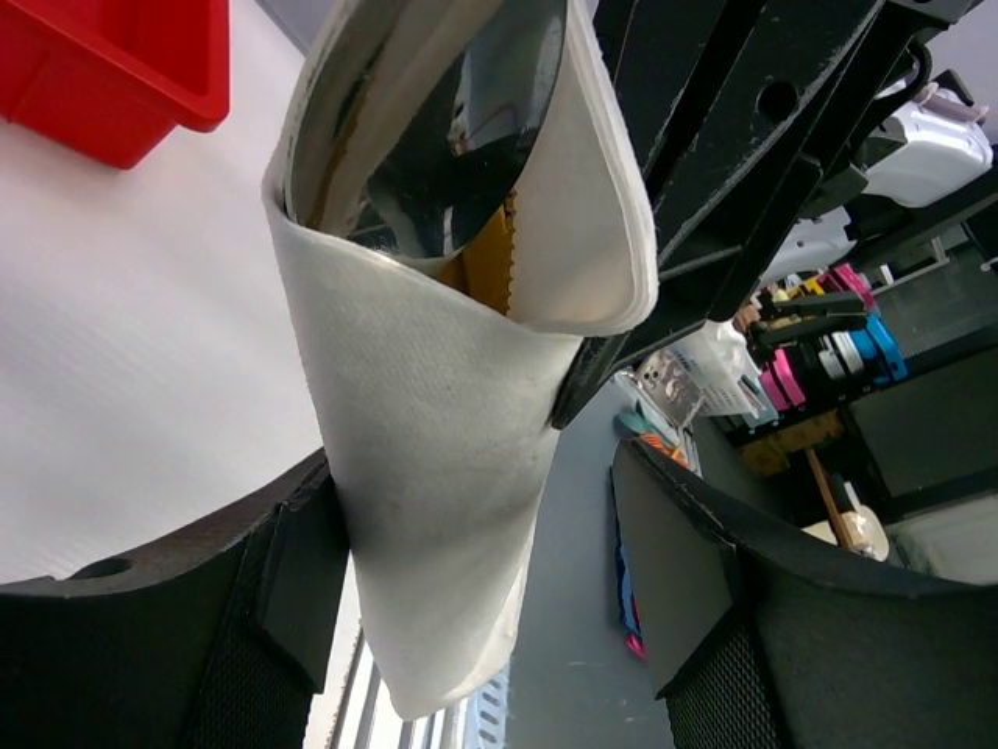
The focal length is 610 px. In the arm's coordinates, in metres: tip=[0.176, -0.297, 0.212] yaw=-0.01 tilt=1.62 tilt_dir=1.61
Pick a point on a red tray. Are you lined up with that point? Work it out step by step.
Red tray: pixel (102, 77)
Spot straight below the gripper: (486, 452)
Gap right in the picture ≈ -0.127 m
Gap up in the picture ≈ 0.206 m
Picture right, in the arm's axes = (cos(yaw), sin(yaw)) = (cos(-0.01), sin(-0.01)) = (1.000, -0.010)
Picture up, in the arm's axes = (-sin(yaw), cos(yaw)) = (0.010, 1.000)
Move = gap right * picture right + gap up * picture up = -0.127 * (1.000, -0.010) + 0.206 * (0.010, 1.000) = (-0.125, 0.207) m
Target = tip + move = (0.176, -0.297) + (-0.125, 0.207) = (0.051, -0.090) m
Length of the move = sqrt((-0.125)^2 + 0.207^2) = 0.242 m
Lined up (within 0.02 m)? 0.242 >= 0.02, so no
